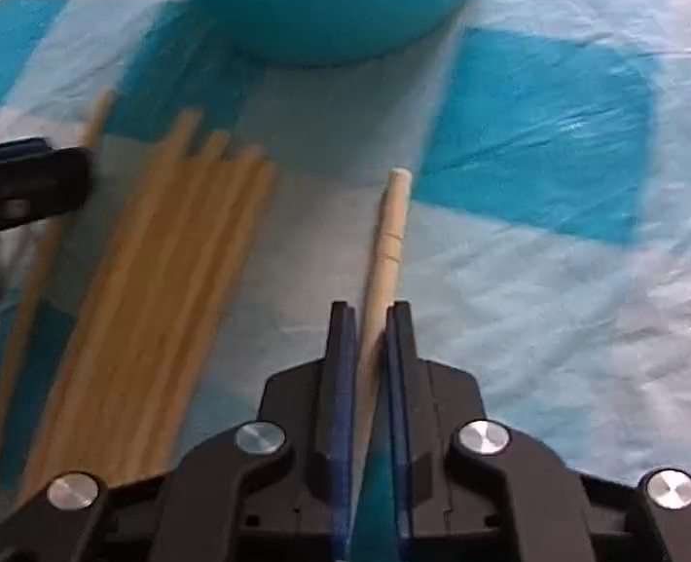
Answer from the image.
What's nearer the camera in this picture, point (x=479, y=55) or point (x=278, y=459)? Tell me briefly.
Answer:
Pretty sure it's point (x=278, y=459).
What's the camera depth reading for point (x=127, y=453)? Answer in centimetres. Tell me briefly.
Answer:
About 14.6 cm from the camera.
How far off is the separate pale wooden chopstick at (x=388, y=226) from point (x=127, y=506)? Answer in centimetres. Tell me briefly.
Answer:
approx 9.3 cm
